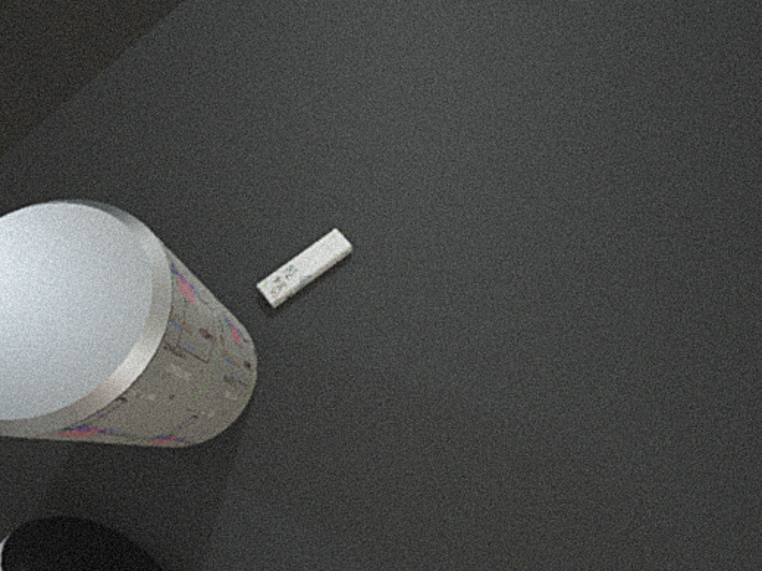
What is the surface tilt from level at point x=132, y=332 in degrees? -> 2°
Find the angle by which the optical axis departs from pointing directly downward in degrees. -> 22°
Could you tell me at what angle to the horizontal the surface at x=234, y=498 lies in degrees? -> 0°
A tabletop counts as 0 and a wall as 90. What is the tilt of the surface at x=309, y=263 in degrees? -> 1°
